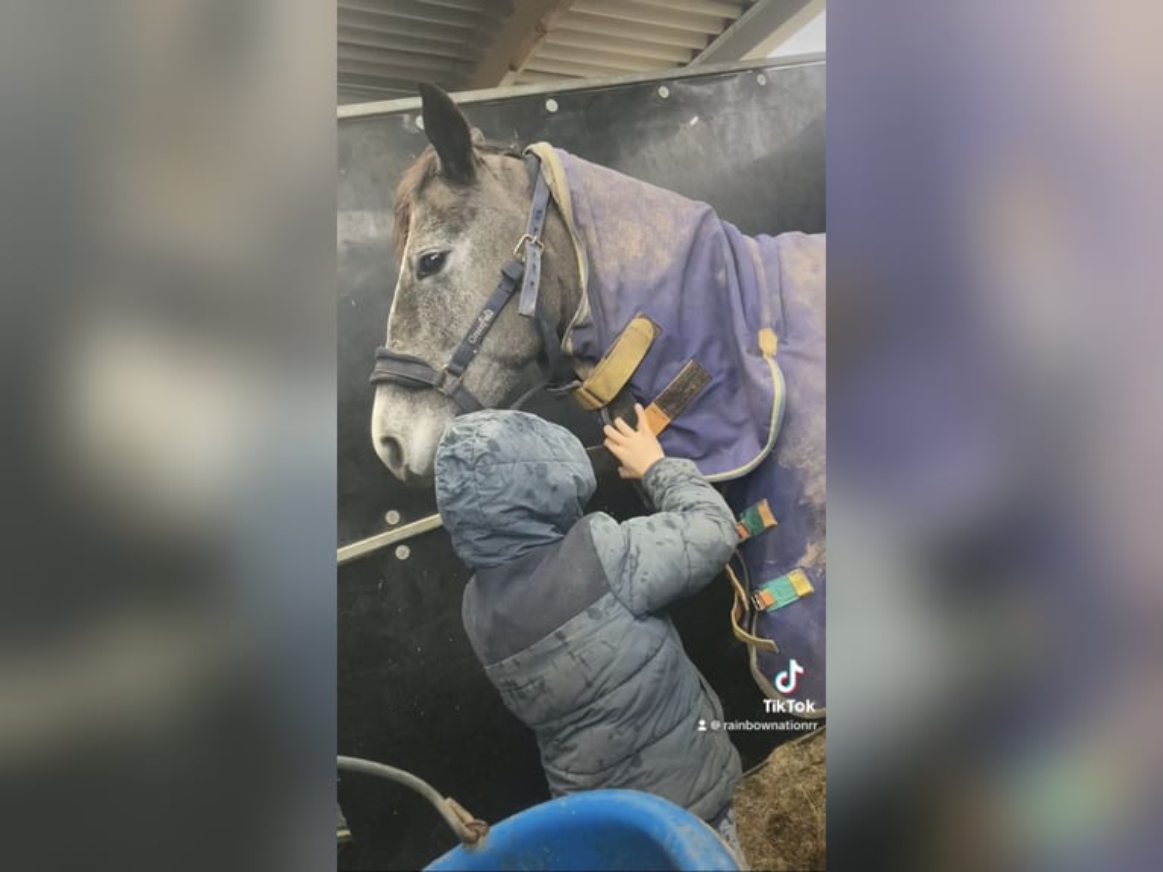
1. Please tell me the depth of the purple horse blanket at (x=744, y=366) as seen from the camera.
Approximately 162 cm.
2. Please report the distance between the lens and the child at (x=591, y=603).
151 cm or so.
